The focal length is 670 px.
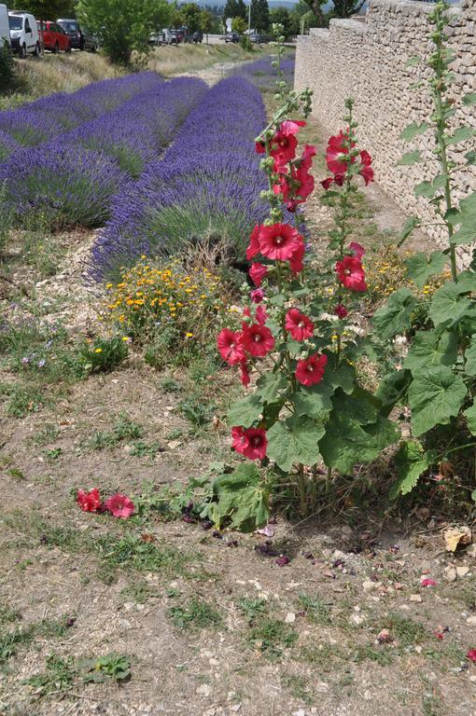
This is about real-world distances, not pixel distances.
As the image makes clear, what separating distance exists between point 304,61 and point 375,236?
15.7m

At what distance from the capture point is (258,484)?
2.63m

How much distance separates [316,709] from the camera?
1899 millimetres

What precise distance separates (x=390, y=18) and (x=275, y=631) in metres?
8.51

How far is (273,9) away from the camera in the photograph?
7381 centimetres

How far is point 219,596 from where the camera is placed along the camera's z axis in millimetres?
2312

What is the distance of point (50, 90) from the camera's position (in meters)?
18.1

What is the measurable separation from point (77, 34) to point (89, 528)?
113 feet

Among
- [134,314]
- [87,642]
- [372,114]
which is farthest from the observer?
[372,114]

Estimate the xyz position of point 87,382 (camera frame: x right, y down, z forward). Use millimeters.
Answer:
(-867, 142, 3830)

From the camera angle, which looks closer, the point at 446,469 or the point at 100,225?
the point at 446,469

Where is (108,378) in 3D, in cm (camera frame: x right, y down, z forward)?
(-75, 12, 386)

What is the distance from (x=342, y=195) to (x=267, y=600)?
4.70ft

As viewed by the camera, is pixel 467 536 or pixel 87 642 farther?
pixel 467 536

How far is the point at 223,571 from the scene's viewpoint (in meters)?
2.45

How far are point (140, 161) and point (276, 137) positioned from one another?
6.25 m

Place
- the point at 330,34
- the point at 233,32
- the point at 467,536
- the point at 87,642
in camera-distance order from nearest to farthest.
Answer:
the point at 87,642 → the point at 467,536 → the point at 330,34 → the point at 233,32

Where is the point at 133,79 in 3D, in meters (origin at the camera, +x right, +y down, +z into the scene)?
(-2.65, -7.09, 16.94)

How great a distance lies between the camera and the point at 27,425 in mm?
3449

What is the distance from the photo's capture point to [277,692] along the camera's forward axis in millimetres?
1954

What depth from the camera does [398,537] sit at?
8.54 feet

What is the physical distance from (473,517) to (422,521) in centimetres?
20

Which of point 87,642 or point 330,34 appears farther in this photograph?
point 330,34
